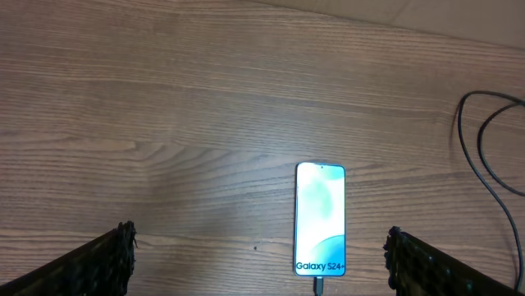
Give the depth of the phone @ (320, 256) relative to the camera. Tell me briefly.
The phone @ (320, 256) sits about 14.6 inches away.
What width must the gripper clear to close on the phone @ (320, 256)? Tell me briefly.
Somewhere near 2.9 inches.
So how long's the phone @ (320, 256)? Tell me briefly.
Maybe 6.1 inches.
